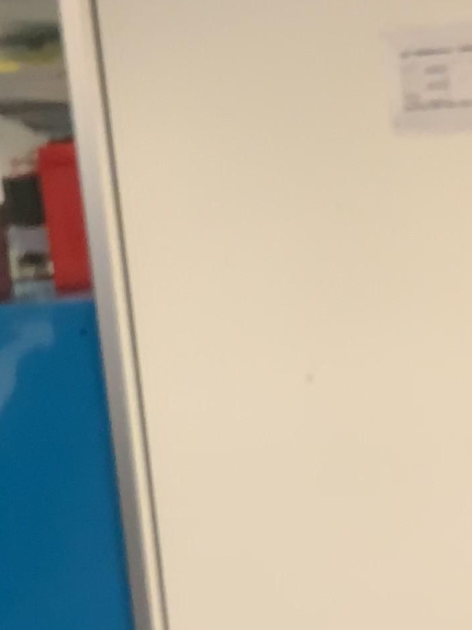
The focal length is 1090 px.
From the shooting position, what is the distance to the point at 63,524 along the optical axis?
7.43 ft

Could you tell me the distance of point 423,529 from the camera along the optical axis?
228 cm

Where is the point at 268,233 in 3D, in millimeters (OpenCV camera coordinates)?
(64, -161, 2189)

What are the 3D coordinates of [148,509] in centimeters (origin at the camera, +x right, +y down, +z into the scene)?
(-18, 40, 222)

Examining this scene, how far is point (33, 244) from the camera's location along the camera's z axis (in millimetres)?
2919

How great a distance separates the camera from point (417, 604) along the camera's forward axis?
7.52 feet

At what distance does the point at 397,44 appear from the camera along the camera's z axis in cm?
216

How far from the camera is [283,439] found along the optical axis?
2235mm

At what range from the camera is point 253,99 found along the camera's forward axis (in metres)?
2.16

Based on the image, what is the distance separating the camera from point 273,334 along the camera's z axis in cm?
221

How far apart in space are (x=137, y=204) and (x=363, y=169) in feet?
1.49

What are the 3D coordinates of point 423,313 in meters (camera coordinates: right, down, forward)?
(0.38, 0.00, 2.23)

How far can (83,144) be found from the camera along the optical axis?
2166mm
